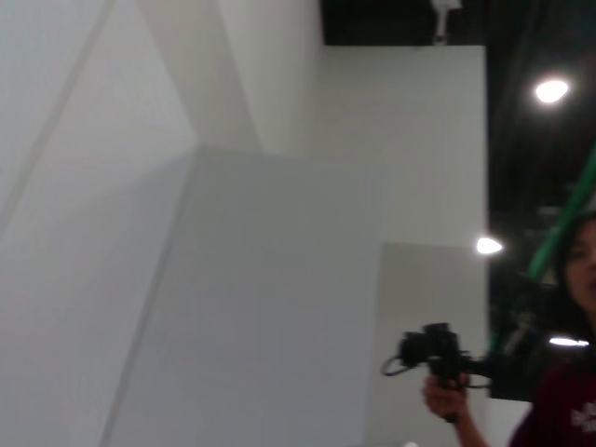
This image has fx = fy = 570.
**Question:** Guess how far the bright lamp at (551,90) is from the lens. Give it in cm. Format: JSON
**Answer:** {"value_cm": 348}

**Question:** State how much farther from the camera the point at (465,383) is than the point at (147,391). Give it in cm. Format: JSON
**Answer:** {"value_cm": 22}

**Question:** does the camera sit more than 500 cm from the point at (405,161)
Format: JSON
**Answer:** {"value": false}

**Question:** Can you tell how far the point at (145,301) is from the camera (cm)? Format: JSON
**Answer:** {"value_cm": 94}

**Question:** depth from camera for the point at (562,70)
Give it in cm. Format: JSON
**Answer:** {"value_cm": 351}

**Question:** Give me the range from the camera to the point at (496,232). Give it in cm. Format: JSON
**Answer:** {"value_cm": 504}

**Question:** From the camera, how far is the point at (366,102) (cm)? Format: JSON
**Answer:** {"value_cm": 234}

